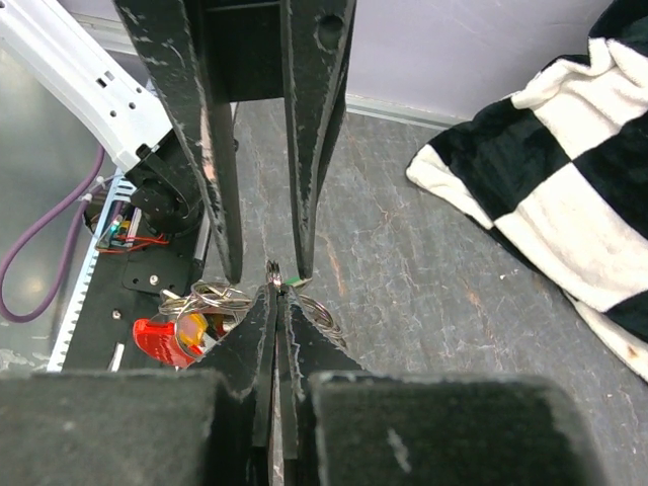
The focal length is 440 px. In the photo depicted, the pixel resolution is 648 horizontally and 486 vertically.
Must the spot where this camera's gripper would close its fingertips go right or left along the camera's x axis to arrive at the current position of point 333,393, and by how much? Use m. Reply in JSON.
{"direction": "right", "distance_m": 0.017}

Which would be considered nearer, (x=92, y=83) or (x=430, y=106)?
(x=92, y=83)

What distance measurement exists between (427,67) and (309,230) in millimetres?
615

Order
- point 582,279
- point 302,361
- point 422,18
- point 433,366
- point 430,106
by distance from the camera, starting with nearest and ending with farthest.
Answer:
point 302,361, point 433,366, point 582,279, point 422,18, point 430,106

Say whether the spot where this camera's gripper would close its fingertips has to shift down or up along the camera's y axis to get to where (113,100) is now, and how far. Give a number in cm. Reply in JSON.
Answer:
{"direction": "up", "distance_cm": 13.9}

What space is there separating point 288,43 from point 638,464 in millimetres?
612

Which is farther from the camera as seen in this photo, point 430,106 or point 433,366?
point 430,106

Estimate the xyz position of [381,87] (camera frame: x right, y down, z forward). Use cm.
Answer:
(9.0, -24.9, 71.4)

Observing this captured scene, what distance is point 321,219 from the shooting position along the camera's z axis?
0.562m

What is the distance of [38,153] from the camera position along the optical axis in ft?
1.659

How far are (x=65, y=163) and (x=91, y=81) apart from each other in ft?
0.671

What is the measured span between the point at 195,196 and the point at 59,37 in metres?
0.170

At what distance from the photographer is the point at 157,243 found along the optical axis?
48.0cm

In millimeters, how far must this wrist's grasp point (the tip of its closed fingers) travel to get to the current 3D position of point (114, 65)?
321

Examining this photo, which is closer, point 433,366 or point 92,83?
point 92,83

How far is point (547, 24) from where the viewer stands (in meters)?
0.613

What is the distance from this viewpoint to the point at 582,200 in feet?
1.696

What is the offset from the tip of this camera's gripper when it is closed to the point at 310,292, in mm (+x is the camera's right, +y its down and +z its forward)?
(-1, 40, 367)

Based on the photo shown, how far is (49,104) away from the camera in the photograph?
0.538 m

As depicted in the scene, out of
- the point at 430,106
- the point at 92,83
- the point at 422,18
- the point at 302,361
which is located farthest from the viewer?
the point at 430,106

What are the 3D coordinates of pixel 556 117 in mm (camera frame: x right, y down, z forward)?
(271, -147, 541)

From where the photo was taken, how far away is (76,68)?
0.342 metres

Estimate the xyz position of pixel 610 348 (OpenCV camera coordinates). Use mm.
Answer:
(351, 131, 572)

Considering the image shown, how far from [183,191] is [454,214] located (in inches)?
14.84

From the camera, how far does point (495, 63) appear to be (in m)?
0.670

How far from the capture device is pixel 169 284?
466mm

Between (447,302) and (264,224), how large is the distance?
0.797ft
